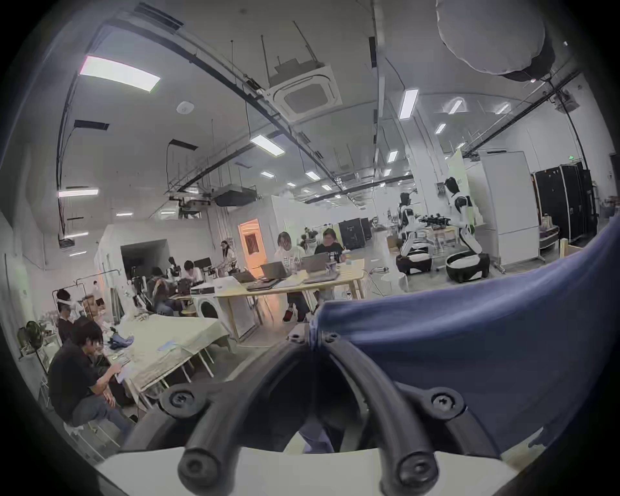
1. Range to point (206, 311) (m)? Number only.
2.21
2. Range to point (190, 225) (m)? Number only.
6.29
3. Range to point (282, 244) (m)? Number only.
2.63
